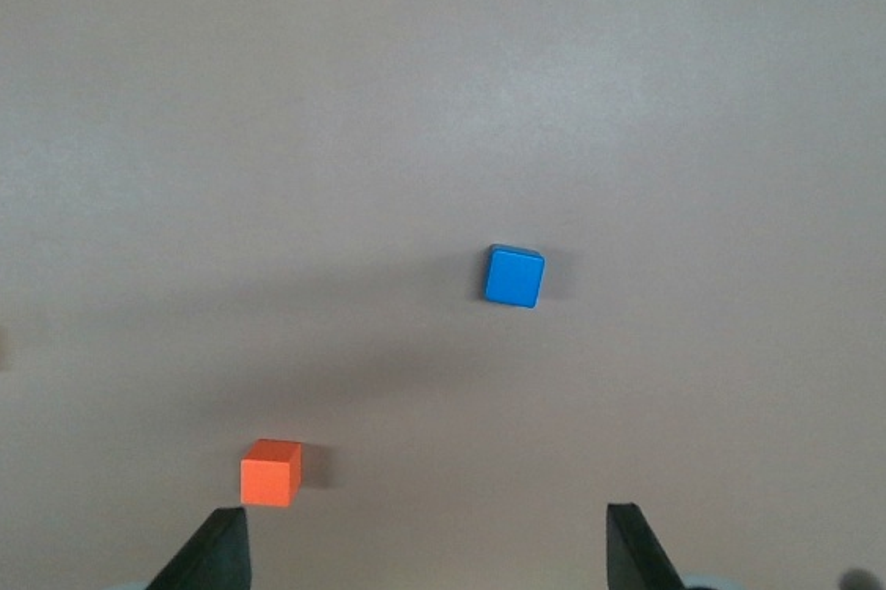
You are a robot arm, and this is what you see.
**To lose sight of the orange-red cube at (x=269, y=468) as quickly as possible by panning, which way should the camera go, left or right?**
right

**Would the orange-red cube at (x=269, y=468) mostly fit inside a crop of the image's right half?**
no

